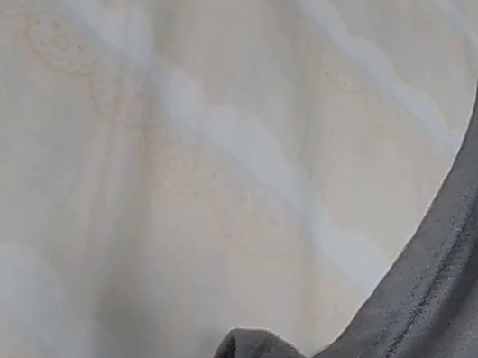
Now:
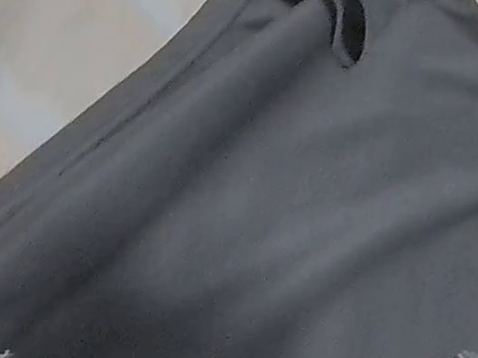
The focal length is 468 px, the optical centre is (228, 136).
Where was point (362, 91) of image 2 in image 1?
out of view
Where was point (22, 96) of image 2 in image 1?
[344, 234]
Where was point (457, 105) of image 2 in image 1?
out of view
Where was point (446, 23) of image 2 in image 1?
out of view
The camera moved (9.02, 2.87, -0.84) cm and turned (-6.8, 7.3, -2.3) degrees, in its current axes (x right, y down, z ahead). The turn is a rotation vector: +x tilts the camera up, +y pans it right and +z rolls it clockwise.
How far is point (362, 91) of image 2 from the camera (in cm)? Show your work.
Same point in image 1: out of view, so can't triangulate
Depth by eye ≈ 23.6 cm
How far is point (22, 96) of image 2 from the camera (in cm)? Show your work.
Same point in image 1: (344, 234)
Lens distortion: too large to triangulate
Depth by eye ≈ 15.9 cm
